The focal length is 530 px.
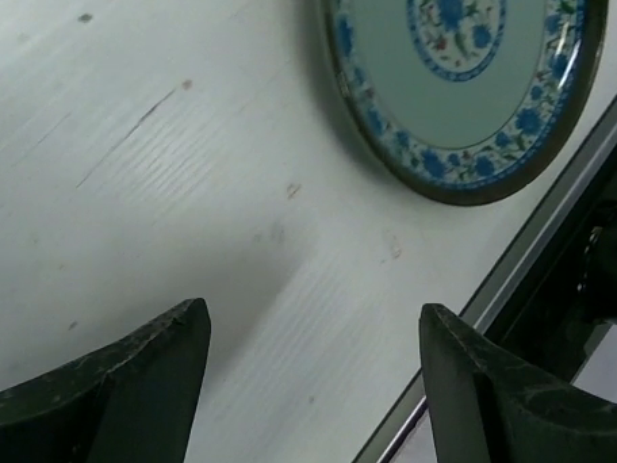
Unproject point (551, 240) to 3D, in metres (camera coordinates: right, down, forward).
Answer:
(0.124, 0.004, 0.266)

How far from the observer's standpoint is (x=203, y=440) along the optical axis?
17.7 cm

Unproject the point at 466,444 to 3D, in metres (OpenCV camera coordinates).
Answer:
(0.029, 0.039, 0.095)

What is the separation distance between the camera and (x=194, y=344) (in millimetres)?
139

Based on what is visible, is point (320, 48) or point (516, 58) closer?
point (320, 48)

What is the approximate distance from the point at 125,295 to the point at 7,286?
3.0 centimetres

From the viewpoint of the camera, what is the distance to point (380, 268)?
0.21 metres

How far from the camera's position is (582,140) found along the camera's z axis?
0.882 feet

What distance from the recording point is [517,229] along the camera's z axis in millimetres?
251

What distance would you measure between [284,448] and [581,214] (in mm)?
191

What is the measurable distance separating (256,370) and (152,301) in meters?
0.05

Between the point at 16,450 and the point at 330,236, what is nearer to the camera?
the point at 16,450

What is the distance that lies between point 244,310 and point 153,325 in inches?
2.21

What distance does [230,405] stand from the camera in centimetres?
18.0

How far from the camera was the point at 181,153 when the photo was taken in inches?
6.15

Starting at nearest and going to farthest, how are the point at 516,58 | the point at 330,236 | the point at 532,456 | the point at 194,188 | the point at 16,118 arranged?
the point at 532,456 < the point at 16,118 < the point at 194,188 < the point at 330,236 < the point at 516,58

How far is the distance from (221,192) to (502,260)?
0.491 feet

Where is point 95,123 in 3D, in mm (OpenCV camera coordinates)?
(-56, -28, 142)

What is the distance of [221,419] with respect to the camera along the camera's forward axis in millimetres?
179

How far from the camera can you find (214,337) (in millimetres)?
173

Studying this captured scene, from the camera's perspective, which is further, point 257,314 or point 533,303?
point 533,303

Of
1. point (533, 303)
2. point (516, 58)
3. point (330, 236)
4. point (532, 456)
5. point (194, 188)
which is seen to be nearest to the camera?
point (532, 456)

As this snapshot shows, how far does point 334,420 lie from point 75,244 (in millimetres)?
121
